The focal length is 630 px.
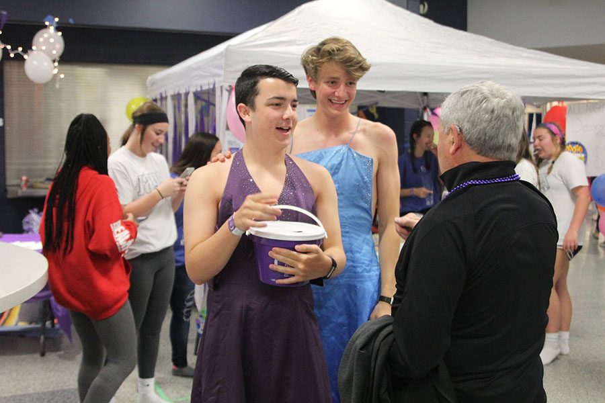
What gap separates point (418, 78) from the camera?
4309 millimetres

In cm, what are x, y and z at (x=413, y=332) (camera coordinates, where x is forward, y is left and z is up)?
(134, -24, -28)

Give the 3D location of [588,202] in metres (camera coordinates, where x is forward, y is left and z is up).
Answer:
(4.28, -1.95, -0.01)

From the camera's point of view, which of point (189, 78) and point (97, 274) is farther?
point (189, 78)

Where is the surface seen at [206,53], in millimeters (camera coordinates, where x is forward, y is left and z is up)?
(5152, 788, 1219)

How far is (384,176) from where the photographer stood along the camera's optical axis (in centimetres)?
224

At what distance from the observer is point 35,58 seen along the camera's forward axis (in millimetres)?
6359

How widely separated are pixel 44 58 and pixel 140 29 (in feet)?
7.90

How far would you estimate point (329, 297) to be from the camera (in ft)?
6.89

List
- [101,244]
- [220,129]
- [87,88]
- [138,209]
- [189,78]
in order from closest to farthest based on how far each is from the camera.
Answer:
[101,244], [138,209], [220,129], [189,78], [87,88]

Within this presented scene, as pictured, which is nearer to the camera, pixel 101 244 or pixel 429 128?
pixel 101 244

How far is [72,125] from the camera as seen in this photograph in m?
2.70

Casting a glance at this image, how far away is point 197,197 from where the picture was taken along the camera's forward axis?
67.4 inches

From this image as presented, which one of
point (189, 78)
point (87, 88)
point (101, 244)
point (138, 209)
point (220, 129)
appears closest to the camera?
point (101, 244)

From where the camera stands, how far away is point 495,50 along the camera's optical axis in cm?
516

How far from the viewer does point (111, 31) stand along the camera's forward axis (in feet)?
28.8

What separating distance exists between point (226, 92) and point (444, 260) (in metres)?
2.80

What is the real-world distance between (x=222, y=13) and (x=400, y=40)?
4462 millimetres

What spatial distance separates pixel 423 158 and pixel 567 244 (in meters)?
2.09

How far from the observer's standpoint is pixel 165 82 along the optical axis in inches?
254

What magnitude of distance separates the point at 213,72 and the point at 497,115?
10.6 ft

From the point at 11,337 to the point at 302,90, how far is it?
10.3 feet

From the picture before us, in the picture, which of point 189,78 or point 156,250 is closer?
point 156,250
